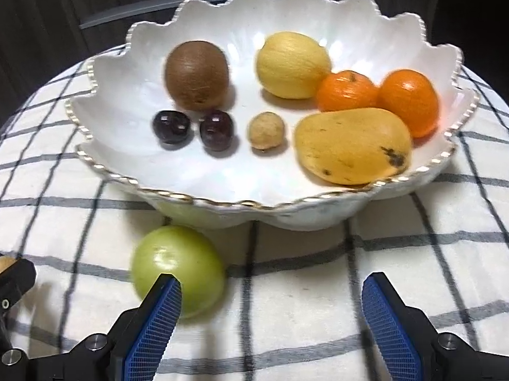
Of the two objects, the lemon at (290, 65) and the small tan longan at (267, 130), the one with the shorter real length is the small tan longan.
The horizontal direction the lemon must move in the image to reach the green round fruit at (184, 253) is left.
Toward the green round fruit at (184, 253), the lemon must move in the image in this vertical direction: down.
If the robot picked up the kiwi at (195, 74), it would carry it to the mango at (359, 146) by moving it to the right in the frame.
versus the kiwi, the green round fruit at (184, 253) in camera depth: closer
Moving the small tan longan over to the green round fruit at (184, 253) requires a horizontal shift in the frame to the left.
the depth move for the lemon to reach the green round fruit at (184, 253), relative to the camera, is closer
